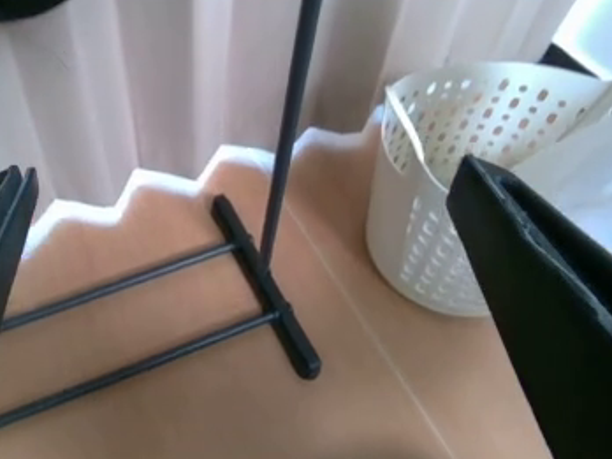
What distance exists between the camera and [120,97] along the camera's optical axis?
3.334 ft

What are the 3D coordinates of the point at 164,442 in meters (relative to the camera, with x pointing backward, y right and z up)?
(-0.928, -0.232, -0.349)

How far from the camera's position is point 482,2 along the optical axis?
4.321 ft

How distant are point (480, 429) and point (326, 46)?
0.760m

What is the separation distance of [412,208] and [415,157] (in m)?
0.112

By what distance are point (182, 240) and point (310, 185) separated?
317 mm

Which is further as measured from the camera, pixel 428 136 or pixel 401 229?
pixel 428 136

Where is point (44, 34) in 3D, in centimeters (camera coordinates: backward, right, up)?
(-79.5, -38.7, 29.2)

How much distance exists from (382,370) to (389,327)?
8.7 cm

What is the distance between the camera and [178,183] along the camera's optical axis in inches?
48.67

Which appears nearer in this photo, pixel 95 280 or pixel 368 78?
pixel 95 280

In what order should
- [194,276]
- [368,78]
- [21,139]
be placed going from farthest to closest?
1. [368,78]
2. [194,276]
3. [21,139]

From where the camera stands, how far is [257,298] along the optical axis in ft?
3.636

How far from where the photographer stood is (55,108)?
3.009 feet

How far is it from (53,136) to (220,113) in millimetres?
364

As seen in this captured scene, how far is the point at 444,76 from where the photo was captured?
42.73 inches

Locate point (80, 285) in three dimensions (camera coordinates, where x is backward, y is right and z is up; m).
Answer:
(-1.059, -0.434, -0.110)

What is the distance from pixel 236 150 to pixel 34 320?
0.580 m

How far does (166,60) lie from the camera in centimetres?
97.5

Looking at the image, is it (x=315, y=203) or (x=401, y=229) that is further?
(x=315, y=203)

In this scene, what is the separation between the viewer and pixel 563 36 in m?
1.564

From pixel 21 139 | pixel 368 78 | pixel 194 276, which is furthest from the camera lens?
pixel 368 78

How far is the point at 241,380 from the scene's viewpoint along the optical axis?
1011 mm
